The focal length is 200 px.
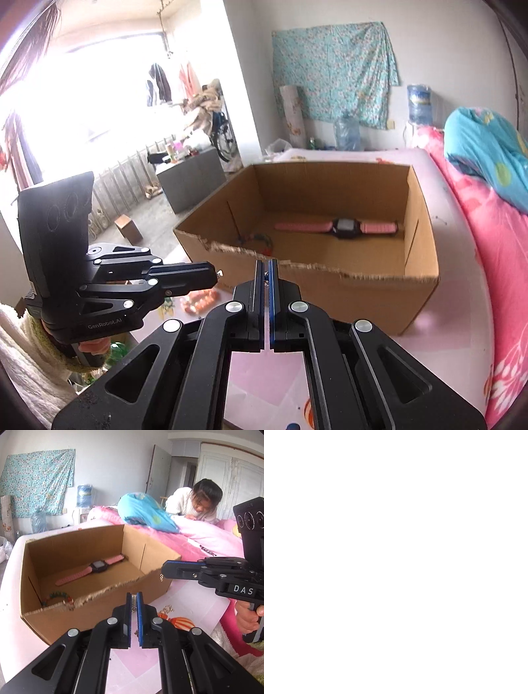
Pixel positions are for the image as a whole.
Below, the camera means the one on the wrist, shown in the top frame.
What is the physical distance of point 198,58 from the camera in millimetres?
1893

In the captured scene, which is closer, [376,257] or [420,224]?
[420,224]

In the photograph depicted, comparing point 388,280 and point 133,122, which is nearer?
point 388,280

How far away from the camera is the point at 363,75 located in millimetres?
1492

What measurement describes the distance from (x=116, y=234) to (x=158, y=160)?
889 mm

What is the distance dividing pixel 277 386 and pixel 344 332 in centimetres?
15.8

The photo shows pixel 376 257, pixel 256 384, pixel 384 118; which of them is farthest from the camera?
pixel 384 118

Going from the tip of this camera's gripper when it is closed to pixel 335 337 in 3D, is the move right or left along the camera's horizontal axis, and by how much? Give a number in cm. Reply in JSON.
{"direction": "right", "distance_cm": 2.2}

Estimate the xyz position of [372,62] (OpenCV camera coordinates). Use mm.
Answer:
(1003, -1512, 1353)

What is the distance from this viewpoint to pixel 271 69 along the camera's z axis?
1844 millimetres

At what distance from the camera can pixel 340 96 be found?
5.704 ft

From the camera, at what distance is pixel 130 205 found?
215.6cm

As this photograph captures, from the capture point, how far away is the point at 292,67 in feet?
5.734

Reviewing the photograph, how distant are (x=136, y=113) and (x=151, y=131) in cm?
33.3

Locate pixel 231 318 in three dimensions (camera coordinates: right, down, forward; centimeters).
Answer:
(-1.5, 4.0, 7.3)

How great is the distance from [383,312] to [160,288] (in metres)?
0.186

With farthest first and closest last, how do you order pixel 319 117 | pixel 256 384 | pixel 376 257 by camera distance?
pixel 319 117 → pixel 376 257 → pixel 256 384

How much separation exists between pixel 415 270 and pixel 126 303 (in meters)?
0.254

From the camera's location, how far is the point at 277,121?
81.72 inches

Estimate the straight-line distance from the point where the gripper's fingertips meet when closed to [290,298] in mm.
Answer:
40

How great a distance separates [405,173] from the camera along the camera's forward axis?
249 millimetres

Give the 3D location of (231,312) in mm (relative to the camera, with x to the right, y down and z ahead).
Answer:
(-15, 38, 75)

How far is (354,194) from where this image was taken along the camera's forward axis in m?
0.314

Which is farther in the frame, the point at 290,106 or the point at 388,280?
the point at 290,106

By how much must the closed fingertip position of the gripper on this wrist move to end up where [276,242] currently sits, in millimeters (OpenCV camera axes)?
(11, 6, 215)

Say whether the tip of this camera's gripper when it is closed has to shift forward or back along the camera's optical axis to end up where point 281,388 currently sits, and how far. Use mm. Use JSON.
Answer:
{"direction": "forward", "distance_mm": 25}

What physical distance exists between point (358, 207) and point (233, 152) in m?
2.141
